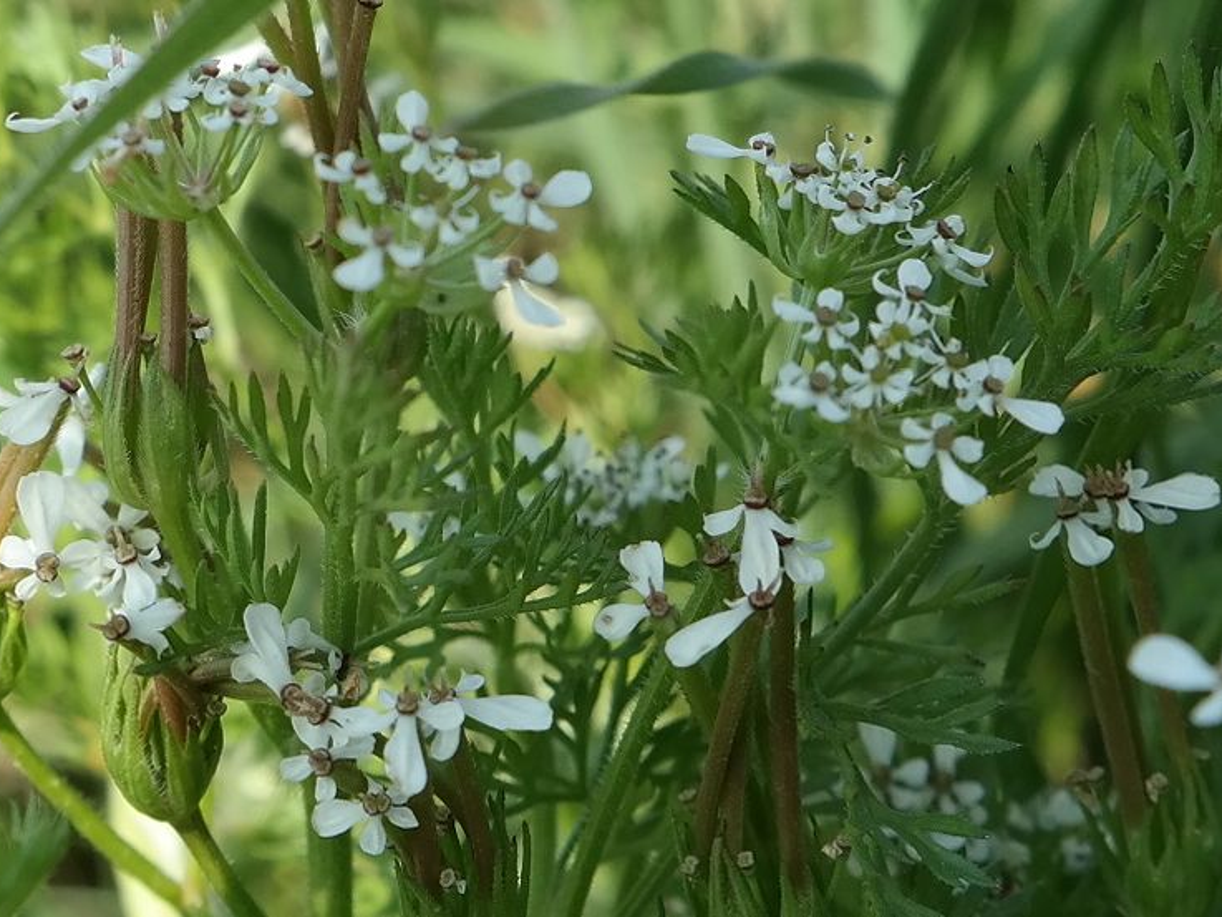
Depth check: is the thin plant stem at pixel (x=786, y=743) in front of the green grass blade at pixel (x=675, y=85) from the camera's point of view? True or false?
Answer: true
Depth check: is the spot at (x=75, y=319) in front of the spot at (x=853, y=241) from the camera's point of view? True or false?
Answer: false
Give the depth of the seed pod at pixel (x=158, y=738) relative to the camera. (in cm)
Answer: 15.3 centimetres from the camera.
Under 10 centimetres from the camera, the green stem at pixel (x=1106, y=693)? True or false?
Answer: false
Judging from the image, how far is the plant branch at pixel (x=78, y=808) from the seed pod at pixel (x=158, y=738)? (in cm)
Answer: Roughly 1.4 centimetres in a straight line.
